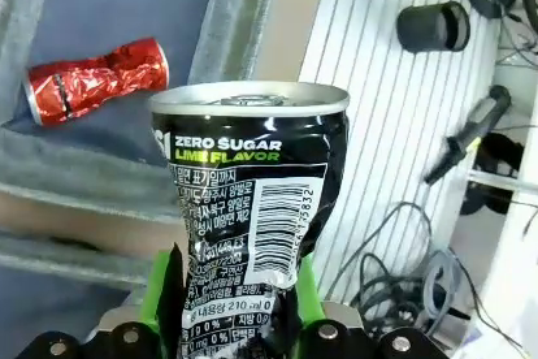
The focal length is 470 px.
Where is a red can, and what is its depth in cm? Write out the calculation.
Position in the image: (65, 90)
Edge pixels: (27, 100), (167, 64)
Span in the image = √((167 - 27)² + (100 - 64)²) = 145 px
Real span ≈ 12.4 cm
Distance = focal length · real span / span in the image = 470 · 12.4 / 145 = 40.2 cm
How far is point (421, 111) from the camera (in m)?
0.725
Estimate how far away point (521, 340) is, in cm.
76.5
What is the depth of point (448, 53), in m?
0.731
